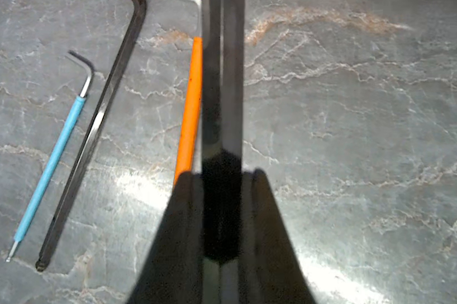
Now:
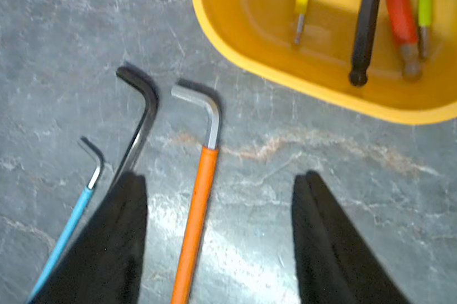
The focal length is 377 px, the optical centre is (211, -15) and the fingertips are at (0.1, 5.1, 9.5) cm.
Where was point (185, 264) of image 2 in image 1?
[185, 148]
